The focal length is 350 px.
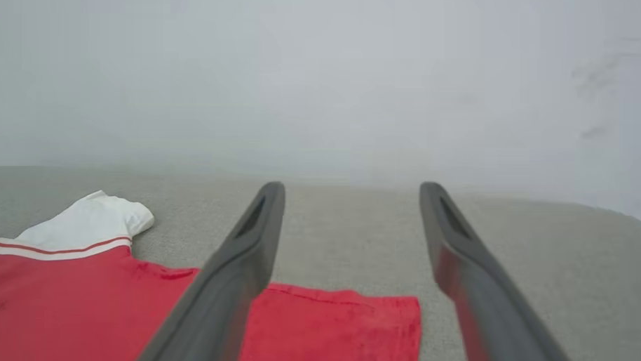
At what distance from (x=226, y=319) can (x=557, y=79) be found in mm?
582

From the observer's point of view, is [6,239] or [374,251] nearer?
[374,251]

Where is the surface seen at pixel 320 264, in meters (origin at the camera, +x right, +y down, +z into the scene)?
(0.000, 0.079, 0.327)

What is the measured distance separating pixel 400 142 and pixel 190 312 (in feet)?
1.823

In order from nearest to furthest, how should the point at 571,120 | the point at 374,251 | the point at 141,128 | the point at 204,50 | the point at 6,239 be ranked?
the point at 374,251 < the point at 6,239 < the point at 571,120 < the point at 204,50 < the point at 141,128

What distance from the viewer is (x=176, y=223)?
1.331 ft

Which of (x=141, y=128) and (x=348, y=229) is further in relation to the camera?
(x=141, y=128)

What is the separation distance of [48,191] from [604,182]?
86.8 centimetres

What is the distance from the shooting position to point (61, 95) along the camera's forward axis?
2.356ft

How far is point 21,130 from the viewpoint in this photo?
0.799 metres

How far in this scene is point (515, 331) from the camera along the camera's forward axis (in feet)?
0.201

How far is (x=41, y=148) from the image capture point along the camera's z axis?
31.90 inches

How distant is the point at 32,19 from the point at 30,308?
0.603 meters

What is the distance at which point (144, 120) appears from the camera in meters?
0.697

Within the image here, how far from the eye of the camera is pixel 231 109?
2.091ft

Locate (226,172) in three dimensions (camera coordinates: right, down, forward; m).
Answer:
(-0.188, -0.017, 0.711)

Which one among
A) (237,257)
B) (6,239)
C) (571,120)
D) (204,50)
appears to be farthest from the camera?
(204,50)

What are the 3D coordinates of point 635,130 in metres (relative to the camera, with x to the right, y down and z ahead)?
(0.489, -0.078, 0.484)

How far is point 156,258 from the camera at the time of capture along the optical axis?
1.161 ft

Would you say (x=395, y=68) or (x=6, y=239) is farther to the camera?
(x=395, y=68)

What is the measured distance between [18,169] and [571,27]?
35.47 inches

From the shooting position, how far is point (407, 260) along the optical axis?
1.065 feet

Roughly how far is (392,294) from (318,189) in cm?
20.0
